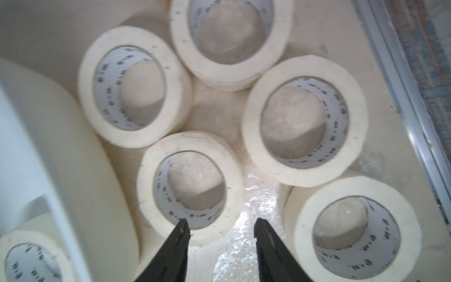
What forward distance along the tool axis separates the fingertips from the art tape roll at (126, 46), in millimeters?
122mm
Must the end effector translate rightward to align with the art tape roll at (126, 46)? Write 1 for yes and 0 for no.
0
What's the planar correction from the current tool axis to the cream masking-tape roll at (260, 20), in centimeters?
right: 4.1cm; up: 12.2cm
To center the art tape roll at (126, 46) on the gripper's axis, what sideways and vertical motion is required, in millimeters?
left: 101mm; up: 96mm
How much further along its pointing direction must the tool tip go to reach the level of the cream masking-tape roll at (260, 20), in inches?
6.2in
